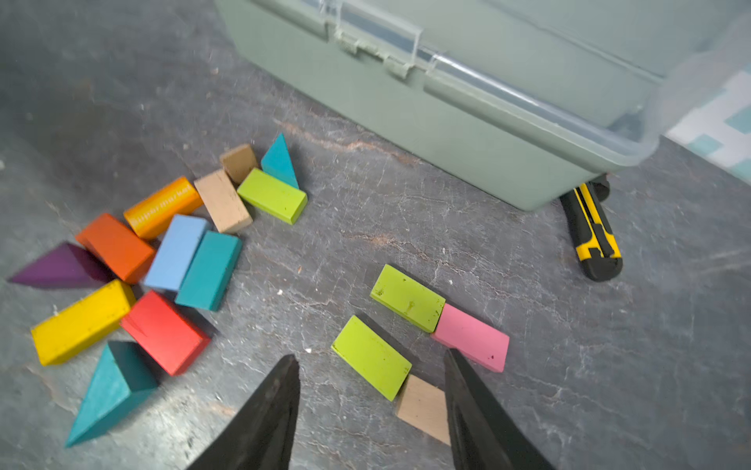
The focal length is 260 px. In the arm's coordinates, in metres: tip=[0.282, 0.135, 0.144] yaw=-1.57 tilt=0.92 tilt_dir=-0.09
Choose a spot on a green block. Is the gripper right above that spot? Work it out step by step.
Green block: at (376, 361)
Spot straight below the gripper: (350, 370)
Offset right in the image ~ 0.020 m
Offset up in the image ~ 0.007 m
Image right, in the arm's axes = (cos(yaw), sin(yaw)) = (cos(-1.57), sin(-1.57)) = (0.001, -1.000)
Image up, in the arm's axes = (-sin(yaw), cos(yaw)) = (1.000, 0.001)
Move = offset right * image right + offset up * image up = 0.020 * (0.001, -1.000) + 0.007 * (1.000, 0.001) = (0.007, -0.020) m
New position = tip + move = (0.282, 0.135) + (0.007, -0.020) = (0.289, 0.115) m
Length of the move = sqrt(0.007**2 + (-0.020)**2) = 0.021 m
Lined up (within 0.02 m)? 0.021 >= 0.02, so no
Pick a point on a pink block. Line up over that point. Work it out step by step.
Pink block: at (460, 331)
Spot straight below the gripper: (350, 370)
Offset right in the image ~ 0.091 m
Offset up in the image ~ 0.029 m
Image right, in the arm's axes = (cos(yaw), sin(yaw)) = (cos(-1.57), sin(-1.57)) = (0.001, -1.000)
Image up, in the arm's axes = (-sin(yaw), cos(yaw)) = (1.000, 0.001)
Move = offset right * image right + offset up * image up = 0.091 * (0.001, -1.000) + 0.029 * (1.000, 0.001) = (0.029, -0.091) m
New position = tip + move = (0.282, 0.135) + (0.029, -0.091) = (0.311, 0.044) m
Length of the move = sqrt(0.029**2 + (-0.091)**2) = 0.096 m
Already lined up (within 0.02 m)? 0.096 >= 0.02, so no
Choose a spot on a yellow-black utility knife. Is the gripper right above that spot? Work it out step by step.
Yellow-black utility knife: at (593, 239)
Spot straight below the gripper: (350, 370)
Offset right in the image ~ 0.244 m
Offset up in the image ~ 0.115 m
Image right, in the arm's axes = (cos(yaw), sin(yaw)) = (cos(-1.57), sin(-1.57)) = (0.001, -1.000)
Image up, in the arm's axes = (-sin(yaw), cos(yaw)) = (1.000, 0.001)
Move = offset right * image right + offset up * image up = 0.244 * (0.001, -1.000) + 0.115 * (1.000, 0.001) = (0.115, -0.244) m
New position = tip + move = (0.282, 0.135) + (0.115, -0.244) = (0.397, -0.109) m
Length of the move = sqrt(0.115**2 + (-0.244)**2) = 0.270 m
Lined up (within 0.02 m)? 0.270 >= 0.02, so no
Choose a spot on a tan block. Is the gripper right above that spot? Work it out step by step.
Tan block: at (223, 203)
Spot straight below the gripper: (350, 370)
Offset right in the image ~ -0.126 m
Offset up in the image ~ 0.131 m
Image right, in the arm's axes = (cos(yaw), sin(yaw)) = (cos(-1.57), sin(-1.57)) = (0.001, -1.000)
Image up, in the arm's axes = (-sin(yaw), cos(yaw)) = (1.000, 0.001)
Move = offset right * image right + offset up * image up = -0.126 * (0.001, -1.000) + 0.131 * (1.000, 0.001) = (0.131, 0.126) m
New position = tip + move = (0.282, 0.135) + (0.131, 0.126) = (0.413, 0.261) m
Length of the move = sqrt(0.131**2 + 0.126**2) = 0.182 m
Lined up (within 0.02 m)? 0.182 >= 0.02, so no
